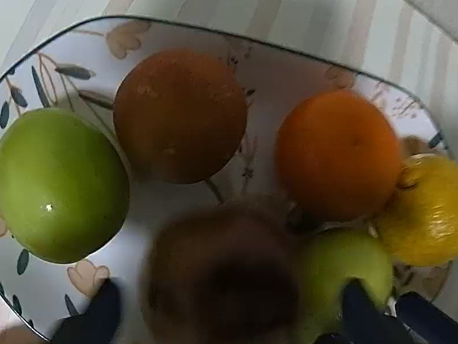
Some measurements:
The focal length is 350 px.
Quick check: width of the dark orange fruit at x=181, y=116? [metres] A rough figure will do. Return JSON. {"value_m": 0.05}
Tell me the distance from the camera to the flowered plate. [metres] A rough figure will do. Return JSON. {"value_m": 0.14}
Need depth of the dark orange fruit at x=181, y=116 from the camera. [metres] A rough figure will do. Return JSON. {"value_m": 0.12}
Estimate the distance from the camera to the blurred dark brown fruit at x=221, y=283. [metres] A rough figure will do. Return JSON. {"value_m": 0.11}
How much distance lies between the flowered plate at x=37, y=72 and the yellow lemon at x=428, y=211, point to point? [metres] A rough figure will do. Return JSON. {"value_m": 0.20}
